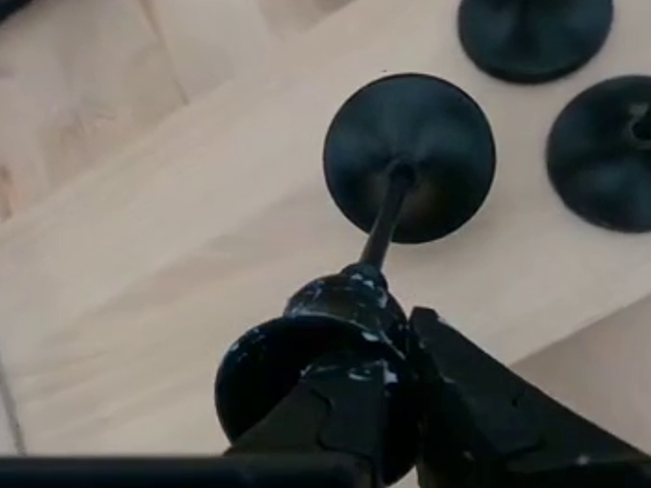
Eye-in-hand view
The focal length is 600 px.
Order pixel (435,50) and pixel (446,418) by distance to the camera: which is closest?
Pixel (446,418), by the look of it.

Pixel (15,148) or pixel (509,211): which one is nearer the camera?
Pixel (509,211), it seems.

How far is pixel (496,270) to pixel (509,211)?
Approximately 1.1 inches.

Depth-wise, pixel (282,414) or pixel (496,270): which comes first?
That would be pixel (282,414).

Range to pixel (352,74)?
Roughly 11.9 inches from the viewpoint.

Between pixel (352,74) and pixel (15,148), what's the distance?
That's roughly 15.4 inches.

